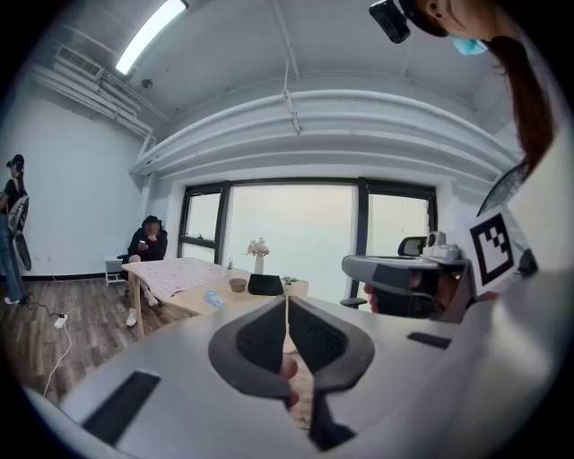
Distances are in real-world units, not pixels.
Find the distance between the spot at pixel [259, 168] and the spot at pixel [344, 150]. Roughly is fine.
=> 87 centimetres
Next: the spot at pixel [341, 204] or the spot at pixel [354, 158], which is closer to the camera?
=> The spot at pixel [354, 158]
Estimate how far from the lens the spot at pixel [377, 217] is. Roughly is fine.
=> 127 centimetres
